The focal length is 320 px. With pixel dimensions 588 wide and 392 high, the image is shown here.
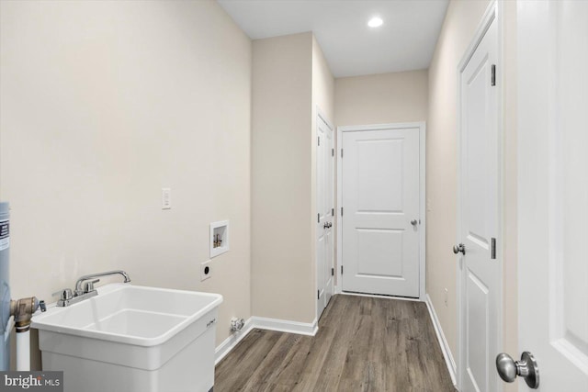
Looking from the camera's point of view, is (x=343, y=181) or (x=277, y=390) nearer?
(x=277, y=390)

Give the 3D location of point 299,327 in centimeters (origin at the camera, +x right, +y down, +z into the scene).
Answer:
(5, 121, 295)

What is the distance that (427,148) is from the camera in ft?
12.3

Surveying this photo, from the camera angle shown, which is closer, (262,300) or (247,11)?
(247,11)

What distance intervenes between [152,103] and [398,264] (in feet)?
10.8

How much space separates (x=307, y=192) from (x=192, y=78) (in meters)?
1.35

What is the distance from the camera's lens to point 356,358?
2.50 m

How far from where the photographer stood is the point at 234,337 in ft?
8.85

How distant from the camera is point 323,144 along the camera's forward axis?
3.49 meters

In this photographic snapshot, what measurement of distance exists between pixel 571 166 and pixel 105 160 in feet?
5.39

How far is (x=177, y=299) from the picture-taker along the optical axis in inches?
56.8

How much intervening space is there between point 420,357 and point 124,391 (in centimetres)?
223

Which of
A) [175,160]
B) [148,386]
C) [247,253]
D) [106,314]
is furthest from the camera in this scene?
[247,253]

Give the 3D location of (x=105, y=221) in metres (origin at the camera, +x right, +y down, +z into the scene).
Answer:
(-0.88, 0.12, 1.49)

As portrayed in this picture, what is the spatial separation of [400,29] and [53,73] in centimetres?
274

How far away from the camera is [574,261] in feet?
1.69

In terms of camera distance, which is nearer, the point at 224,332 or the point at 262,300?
the point at 224,332

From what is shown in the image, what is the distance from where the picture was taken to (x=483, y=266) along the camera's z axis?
154 cm

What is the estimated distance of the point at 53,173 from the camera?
1254 mm

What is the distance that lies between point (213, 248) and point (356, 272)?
89.1 inches

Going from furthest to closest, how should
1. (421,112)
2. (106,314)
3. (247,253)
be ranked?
(421,112)
(247,253)
(106,314)

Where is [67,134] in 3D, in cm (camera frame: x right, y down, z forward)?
(-92, -25, 130)

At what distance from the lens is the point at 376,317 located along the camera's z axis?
3.34 m
